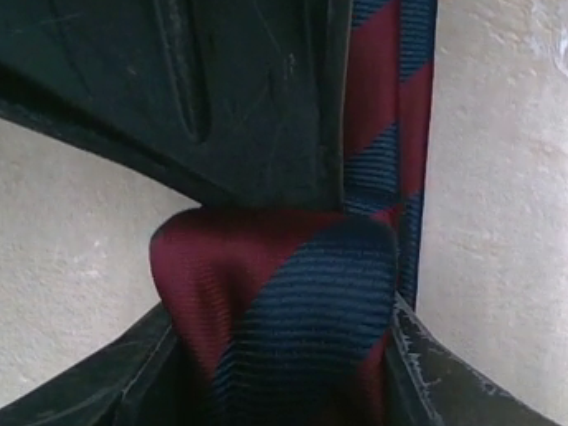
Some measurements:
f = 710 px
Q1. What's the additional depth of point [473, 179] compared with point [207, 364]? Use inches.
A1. Around 1.8 inches.

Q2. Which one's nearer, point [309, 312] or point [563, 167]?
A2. Point [309, 312].

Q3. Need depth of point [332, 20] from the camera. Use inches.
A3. Around 3.8 inches.

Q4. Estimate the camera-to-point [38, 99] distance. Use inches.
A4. Around 3.9 inches.

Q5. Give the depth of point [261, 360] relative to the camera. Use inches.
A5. Around 4.5 inches.

